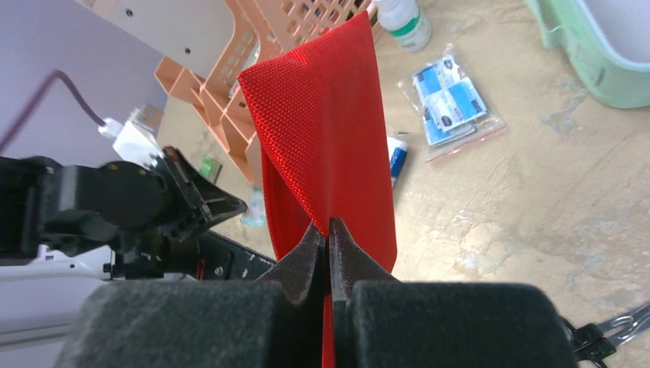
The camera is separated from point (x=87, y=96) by 65.5 centimeters.
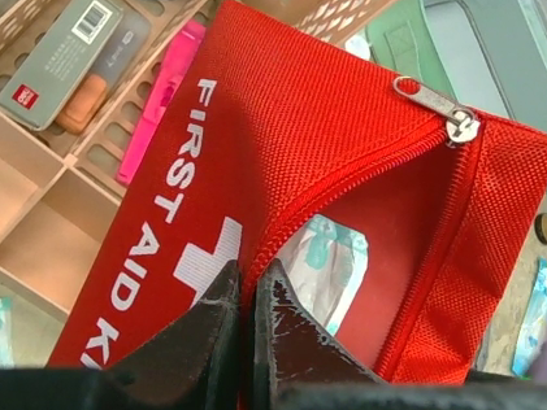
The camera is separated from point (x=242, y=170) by 15.4 centimeters.
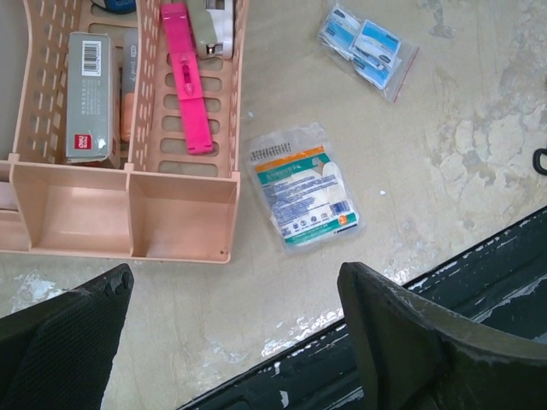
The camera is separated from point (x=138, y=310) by 33.3 centimeters.
